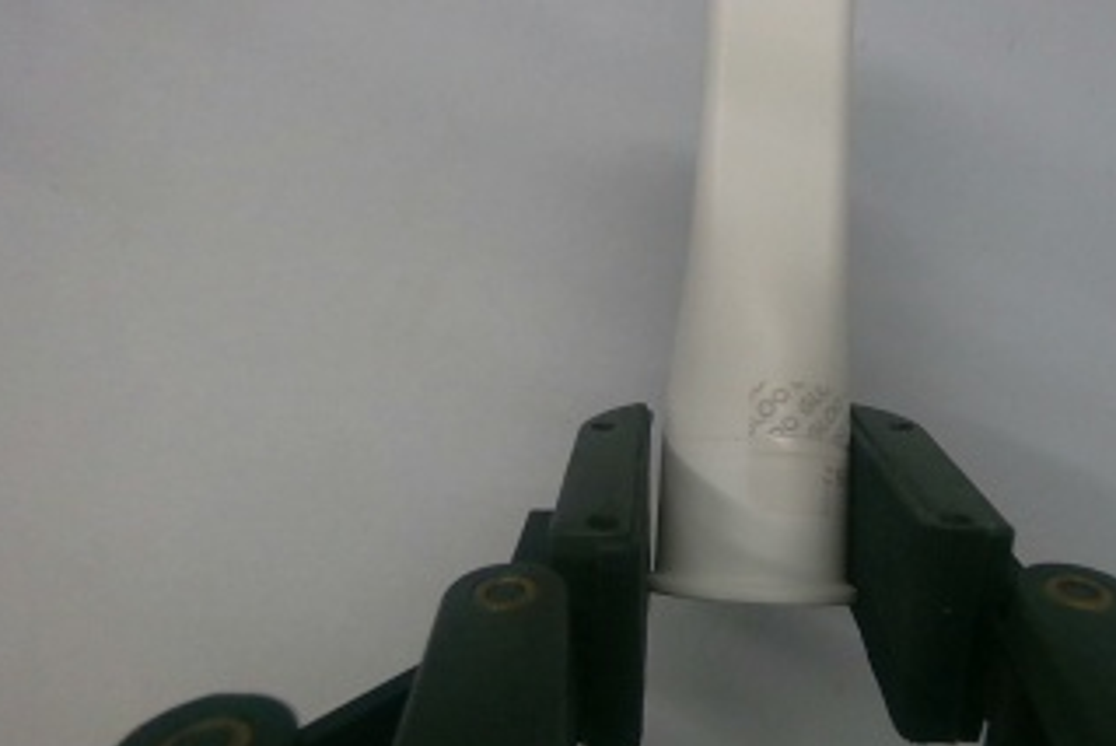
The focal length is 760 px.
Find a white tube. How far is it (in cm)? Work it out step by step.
Position in the image: (750, 548)
Edges: (683, 301), (844, 301)
Span in pixels = 844 - 683 = 161 px
Actual span ~ 1.8 cm
Distance from the camera = focal length * actual span / span in pixels = 760 * 1.8 / 161 = 8.5 cm
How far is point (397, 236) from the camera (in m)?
0.141
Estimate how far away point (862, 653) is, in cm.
12.5
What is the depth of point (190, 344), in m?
0.141
